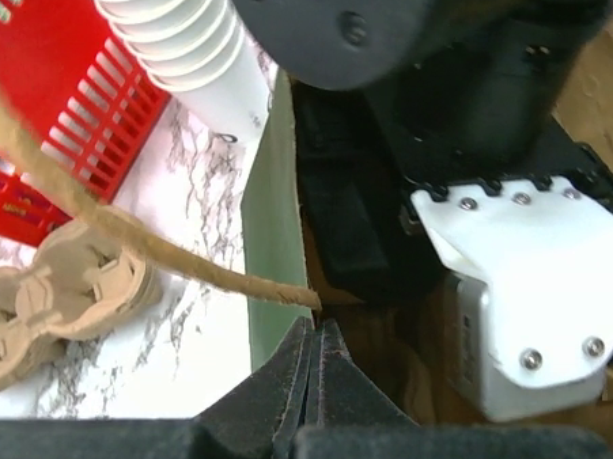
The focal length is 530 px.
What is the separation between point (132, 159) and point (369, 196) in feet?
1.386

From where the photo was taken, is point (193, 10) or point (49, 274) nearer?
point (193, 10)

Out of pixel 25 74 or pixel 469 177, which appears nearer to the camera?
pixel 469 177

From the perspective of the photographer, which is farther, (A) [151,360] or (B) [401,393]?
(A) [151,360]

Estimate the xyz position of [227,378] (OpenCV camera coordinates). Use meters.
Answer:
(-0.066, 0.125, 0.443)

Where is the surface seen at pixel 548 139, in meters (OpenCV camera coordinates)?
(0.091, -0.034, 0.197)

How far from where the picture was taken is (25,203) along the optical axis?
1.517 ft

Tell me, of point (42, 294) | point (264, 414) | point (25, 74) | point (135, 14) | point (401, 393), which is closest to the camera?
point (264, 414)

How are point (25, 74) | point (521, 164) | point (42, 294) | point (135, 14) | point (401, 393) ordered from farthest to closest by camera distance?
1. point (42, 294)
2. point (25, 74)
3. point (135, 14)
4. point (401, 393)
5. point (521, 164)

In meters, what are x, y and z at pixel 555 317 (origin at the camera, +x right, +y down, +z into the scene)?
(0.066, 0.023, 0.136)

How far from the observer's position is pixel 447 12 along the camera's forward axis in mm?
90

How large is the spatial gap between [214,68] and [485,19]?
341 mm

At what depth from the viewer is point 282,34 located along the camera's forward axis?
11.0 cm

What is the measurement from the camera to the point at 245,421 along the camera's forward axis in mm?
78

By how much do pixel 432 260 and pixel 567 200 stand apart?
4.8 centimetres

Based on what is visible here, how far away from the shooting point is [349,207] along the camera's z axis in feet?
0.642

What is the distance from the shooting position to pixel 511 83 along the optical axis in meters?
0.163

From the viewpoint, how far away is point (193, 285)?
490 mm

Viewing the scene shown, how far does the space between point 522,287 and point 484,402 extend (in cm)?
3.4

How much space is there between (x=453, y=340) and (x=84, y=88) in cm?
43.3

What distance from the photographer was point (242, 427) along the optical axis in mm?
74

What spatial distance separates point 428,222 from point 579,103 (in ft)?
0.361

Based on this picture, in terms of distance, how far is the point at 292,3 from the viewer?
0.104 m
